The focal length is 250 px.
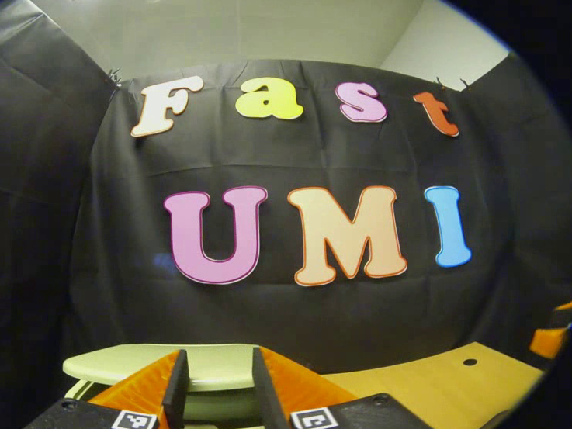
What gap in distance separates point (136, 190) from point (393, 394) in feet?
3.42

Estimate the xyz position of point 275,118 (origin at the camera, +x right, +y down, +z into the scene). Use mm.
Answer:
(-18, -361, 769)

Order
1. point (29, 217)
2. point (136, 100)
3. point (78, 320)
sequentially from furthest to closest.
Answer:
point (136, 100) > point (78, 320) > point (29, 217)

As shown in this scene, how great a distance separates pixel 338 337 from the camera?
63.3cm

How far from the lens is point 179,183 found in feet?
2.28

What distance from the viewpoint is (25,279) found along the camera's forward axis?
33.9 cm

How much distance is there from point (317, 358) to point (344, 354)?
8.6 centimetres

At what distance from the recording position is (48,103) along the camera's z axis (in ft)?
1.30

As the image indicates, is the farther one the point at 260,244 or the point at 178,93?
the point at 178,93

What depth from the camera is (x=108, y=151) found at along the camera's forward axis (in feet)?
2.31

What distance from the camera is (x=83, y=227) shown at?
608 millimetres

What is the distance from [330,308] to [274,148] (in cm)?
55.3

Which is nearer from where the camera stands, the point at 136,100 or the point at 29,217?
the point at 29,217

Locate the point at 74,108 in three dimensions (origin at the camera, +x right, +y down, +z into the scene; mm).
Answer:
(-651, -444, 528)

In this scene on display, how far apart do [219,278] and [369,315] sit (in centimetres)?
45.8

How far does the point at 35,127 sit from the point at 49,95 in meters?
0.14

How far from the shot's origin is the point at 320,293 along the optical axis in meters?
0.65

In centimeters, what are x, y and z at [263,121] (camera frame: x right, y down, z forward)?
(-5.7, -34.7, 76.2)

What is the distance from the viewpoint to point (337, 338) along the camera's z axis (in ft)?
2.07

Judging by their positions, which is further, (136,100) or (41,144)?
(136,100)

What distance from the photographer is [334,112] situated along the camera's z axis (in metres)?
0.79

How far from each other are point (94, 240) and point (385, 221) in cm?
92.4

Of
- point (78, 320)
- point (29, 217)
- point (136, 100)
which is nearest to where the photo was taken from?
point (29, 217)
